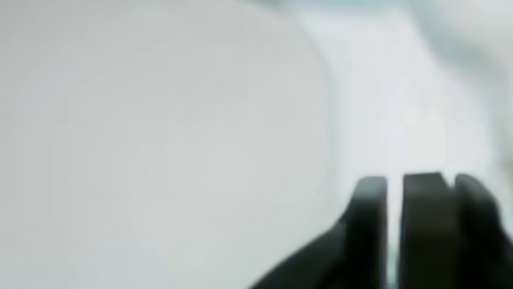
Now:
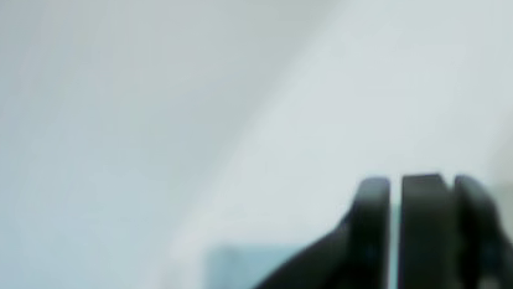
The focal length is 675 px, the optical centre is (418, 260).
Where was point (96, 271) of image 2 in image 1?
out of view
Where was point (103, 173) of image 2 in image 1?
out of view
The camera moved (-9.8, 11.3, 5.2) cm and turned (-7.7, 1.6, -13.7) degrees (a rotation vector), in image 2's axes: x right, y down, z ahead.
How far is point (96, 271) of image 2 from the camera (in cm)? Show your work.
Same point in image 1: out of view, so can't triangulate
Depth by eye ≈ 16.1 cm
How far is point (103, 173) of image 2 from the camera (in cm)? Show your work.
Same point in image 1: out of view, so can't triangulate
Depth by eye ≈ 15.7 cm
